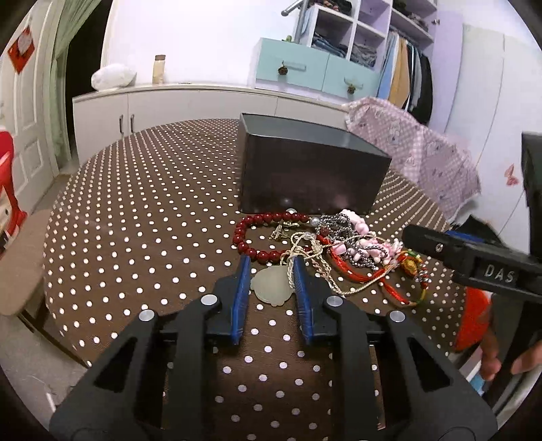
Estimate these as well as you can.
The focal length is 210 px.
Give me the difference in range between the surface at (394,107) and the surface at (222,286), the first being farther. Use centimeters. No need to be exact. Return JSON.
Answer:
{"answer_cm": 86}
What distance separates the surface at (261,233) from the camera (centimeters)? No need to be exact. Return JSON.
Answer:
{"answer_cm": 16}
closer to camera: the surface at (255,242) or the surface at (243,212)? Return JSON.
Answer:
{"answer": "surface at (255,242)"}
